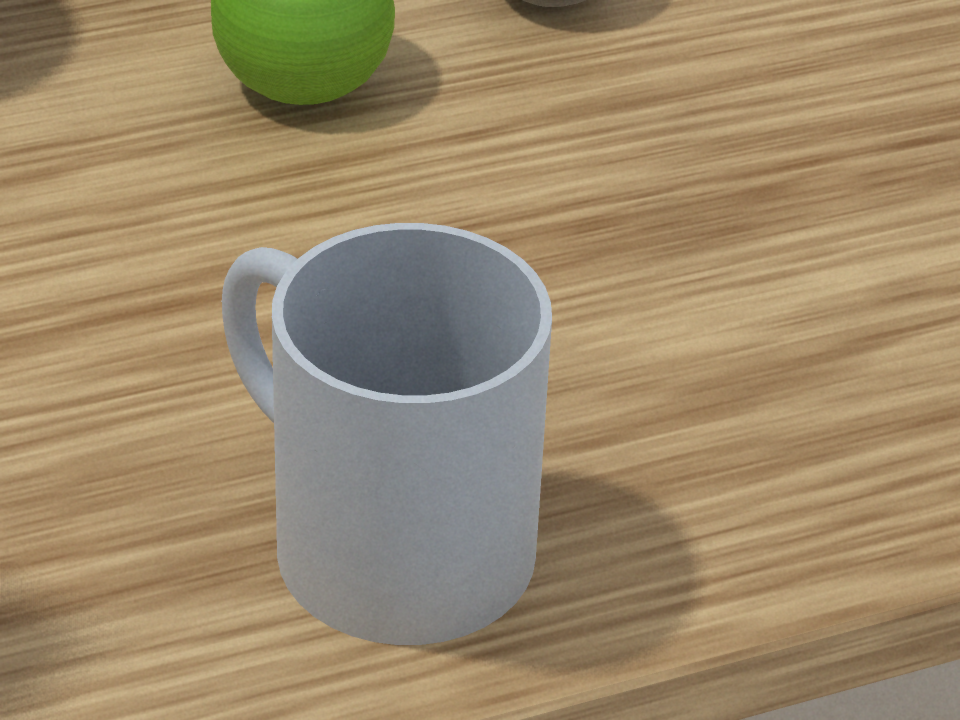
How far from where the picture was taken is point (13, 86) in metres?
0.943

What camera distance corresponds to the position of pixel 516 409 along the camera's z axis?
2.318 ft

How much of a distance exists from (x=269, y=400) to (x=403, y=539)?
0.084 meters

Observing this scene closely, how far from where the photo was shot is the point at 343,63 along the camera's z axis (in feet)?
2.986

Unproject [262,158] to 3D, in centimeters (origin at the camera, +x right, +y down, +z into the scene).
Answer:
(-7.5, -6.9, 91.6)

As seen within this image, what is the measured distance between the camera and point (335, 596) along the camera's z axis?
0.743 m

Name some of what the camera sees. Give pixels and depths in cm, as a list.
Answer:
- mug [393, 470]: 70.4 cm

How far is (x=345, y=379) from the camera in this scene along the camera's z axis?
771 mm

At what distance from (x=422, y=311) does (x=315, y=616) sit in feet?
0.301

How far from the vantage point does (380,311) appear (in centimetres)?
76.0

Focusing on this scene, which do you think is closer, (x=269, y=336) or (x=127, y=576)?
(x=127, y=576)

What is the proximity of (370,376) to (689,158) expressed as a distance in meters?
0.197

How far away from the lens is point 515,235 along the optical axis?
34.99 inches

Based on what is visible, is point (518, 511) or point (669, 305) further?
point (669, 305)

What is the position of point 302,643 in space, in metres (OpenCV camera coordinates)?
(-0.050, 0.079, 0.747)

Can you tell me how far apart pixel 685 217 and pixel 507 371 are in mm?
216

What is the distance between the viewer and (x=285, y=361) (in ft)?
2.311

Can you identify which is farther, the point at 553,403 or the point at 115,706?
the point at 553,403
